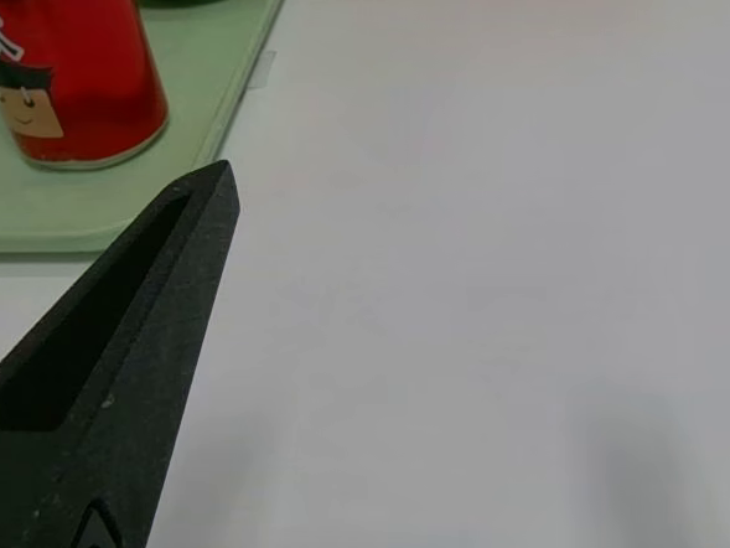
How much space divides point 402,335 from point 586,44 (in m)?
0.183

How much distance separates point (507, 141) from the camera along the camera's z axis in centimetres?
30.4

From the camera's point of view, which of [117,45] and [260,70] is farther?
[260,70]

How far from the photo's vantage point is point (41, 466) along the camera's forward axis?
7.4cm

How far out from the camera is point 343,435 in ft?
0.727

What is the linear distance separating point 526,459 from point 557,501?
14mm

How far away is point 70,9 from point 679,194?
8.43 inches

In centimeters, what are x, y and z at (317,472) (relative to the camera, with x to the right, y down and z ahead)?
(-1.1, 5.1, 21.5)

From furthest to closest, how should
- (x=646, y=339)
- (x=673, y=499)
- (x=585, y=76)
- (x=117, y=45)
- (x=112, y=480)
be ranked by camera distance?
(x=585, y=76)
(x=117, y=45)
(x=646, y=339)
(x=673, y=499)
(x=112, y=480)

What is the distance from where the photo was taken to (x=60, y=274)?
281 mm

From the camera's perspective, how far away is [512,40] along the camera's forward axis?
0.358m

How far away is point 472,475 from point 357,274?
8.2 centimetres

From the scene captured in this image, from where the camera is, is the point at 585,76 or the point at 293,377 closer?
the point at 293,377

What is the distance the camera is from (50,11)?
26.8 centimetres

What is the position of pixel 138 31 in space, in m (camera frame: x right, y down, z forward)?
(-0.082, -0.089, 0.302)

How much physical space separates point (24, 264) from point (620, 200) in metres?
0.205

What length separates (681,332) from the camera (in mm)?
229

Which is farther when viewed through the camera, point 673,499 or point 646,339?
point 646,339

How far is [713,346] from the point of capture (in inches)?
8.82

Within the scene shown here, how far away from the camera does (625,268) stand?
0.820 feet

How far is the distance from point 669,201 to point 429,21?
0.530 feet

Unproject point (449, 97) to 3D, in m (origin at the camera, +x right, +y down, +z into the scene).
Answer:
(0.036, -0.074, 0.330)

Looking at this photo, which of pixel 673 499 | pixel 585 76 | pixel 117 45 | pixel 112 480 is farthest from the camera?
pixel 585 76
